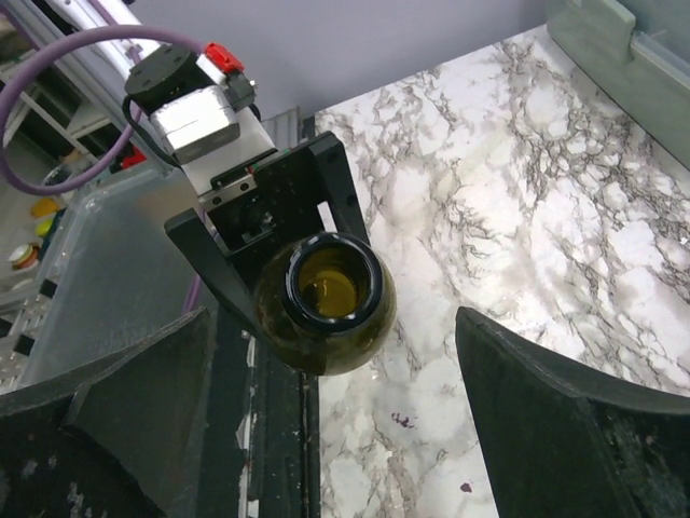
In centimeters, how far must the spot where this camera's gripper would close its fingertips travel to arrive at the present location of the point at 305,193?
16.5

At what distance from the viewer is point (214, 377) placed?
53.5cm

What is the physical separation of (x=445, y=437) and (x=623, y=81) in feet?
1.480

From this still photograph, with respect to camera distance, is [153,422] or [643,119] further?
[643,119]

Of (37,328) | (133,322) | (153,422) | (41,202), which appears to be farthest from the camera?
(41,202)

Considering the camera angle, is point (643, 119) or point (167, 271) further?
point (167, 271)

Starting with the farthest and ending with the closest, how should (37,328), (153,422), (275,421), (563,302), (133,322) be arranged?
1. (37,328)
2. (133,322)
3. (275,421)
4. (563,302)
5. (153,422)

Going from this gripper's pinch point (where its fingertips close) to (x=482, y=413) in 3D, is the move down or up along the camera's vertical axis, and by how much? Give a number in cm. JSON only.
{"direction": "down", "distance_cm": 2.3}

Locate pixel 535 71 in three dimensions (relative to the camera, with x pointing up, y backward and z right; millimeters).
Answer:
(287, -633, 282)

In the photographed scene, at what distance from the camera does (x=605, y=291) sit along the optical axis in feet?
1.365

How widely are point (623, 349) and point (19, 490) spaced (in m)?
0.440

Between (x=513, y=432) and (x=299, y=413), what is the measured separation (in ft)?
1.333

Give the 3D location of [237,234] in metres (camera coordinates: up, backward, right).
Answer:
(0.020, -0.302, -0.079)

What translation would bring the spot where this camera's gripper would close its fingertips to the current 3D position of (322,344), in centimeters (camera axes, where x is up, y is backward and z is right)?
(-1.8, -4.2, -0.6)

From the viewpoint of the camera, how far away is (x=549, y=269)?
0.451 meters

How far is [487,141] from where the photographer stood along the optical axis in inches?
23.14

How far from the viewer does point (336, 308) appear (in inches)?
7.68

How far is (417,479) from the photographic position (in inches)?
15.18

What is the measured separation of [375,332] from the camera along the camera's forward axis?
19.9 cm

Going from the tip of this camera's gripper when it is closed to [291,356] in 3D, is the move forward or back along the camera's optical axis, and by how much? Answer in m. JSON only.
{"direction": "forward", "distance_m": 0.052}

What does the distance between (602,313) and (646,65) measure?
0.852ft

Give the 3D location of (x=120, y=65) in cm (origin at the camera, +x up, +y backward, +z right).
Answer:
(18.0, -38.2, -20.9)

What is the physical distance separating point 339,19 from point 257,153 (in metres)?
0.538

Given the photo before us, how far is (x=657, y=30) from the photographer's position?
412 mm

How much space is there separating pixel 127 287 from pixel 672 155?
2.594 ft

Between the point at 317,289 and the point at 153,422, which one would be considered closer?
the point at 153,422

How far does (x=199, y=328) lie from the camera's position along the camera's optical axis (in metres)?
0.134
